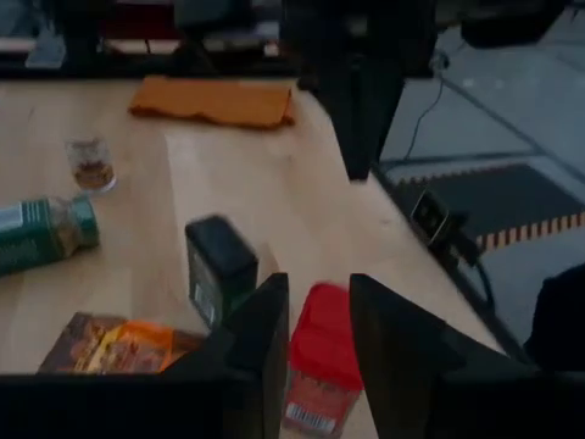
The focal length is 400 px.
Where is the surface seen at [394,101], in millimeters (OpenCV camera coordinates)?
(49, -56, 190)

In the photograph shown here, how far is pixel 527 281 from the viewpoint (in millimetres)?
1502

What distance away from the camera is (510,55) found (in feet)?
12.09

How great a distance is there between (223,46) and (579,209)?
2234mm

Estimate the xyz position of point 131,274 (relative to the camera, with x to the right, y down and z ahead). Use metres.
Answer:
(-0.140, 0.048, 0.339)

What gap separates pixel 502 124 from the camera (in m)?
2.60

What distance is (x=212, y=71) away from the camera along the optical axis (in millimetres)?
659

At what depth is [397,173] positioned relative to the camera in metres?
2.01

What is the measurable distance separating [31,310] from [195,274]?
135 millimetres

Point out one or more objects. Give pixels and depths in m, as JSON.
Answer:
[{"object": "tin", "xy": [317, 359], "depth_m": 0.214}]

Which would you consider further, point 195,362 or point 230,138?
point 230,138

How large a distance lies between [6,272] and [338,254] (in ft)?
0.95

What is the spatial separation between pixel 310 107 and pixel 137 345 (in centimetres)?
46.7

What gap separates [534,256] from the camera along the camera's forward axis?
162.0 cm

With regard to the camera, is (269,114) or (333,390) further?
(269,114)

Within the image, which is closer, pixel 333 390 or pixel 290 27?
pixel 290 27

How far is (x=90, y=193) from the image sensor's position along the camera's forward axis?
0.41 meters

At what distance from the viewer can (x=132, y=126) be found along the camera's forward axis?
1.723 ft
